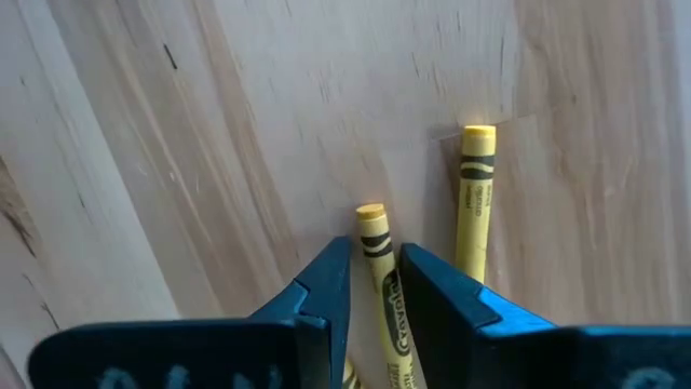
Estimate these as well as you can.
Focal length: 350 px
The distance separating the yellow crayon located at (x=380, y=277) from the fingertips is 0.008 meters.
